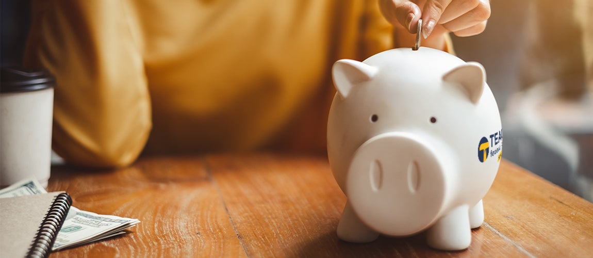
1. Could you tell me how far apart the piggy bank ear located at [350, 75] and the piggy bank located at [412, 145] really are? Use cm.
7.7 cm
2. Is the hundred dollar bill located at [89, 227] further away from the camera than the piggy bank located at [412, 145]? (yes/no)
yes
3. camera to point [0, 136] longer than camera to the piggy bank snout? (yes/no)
yes
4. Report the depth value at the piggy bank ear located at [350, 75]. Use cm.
61.9 cm
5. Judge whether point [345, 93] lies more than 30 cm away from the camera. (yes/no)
yes
